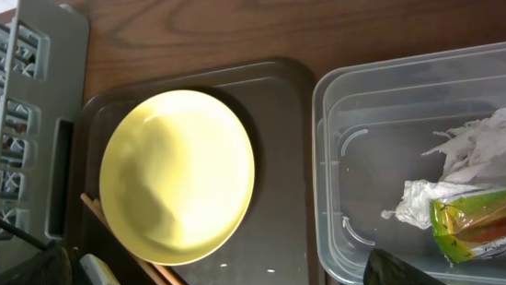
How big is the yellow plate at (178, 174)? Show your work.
Physical size ≈ 18.6 cm
Edge pixels: (177, 90), (177, 264)
Size in pixels = 264 − 90 = 174 px
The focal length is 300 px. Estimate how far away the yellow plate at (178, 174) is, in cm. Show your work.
Distance = focal length × physical size ÷ size in pixels = 300 × 18.6 ÷ 174 = 32.1 cm
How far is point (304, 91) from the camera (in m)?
0.297
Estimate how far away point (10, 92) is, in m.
0.327
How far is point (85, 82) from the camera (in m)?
0.421
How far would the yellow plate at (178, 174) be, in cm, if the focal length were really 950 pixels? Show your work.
Distance = focal length × physical size ÷ size in pixels = 950 × 18.6 ÷ 174 = 101.6 cm
